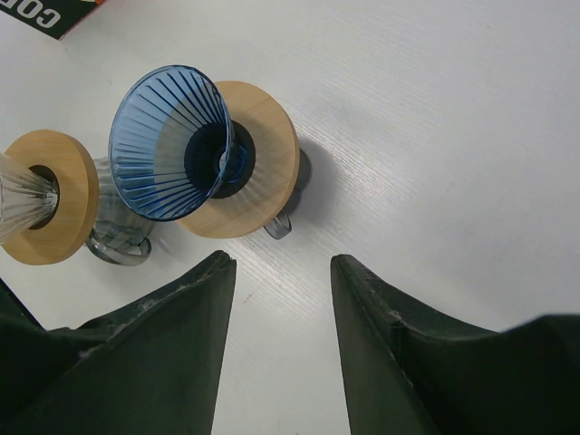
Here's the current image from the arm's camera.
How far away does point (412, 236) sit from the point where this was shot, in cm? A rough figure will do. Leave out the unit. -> 31
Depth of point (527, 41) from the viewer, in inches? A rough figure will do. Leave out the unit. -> 11
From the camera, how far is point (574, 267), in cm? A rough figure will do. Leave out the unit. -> 27
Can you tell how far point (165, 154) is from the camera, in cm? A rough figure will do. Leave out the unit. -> 26
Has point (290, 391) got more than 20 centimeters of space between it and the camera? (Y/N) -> Y
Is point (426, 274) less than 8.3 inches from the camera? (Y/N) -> N
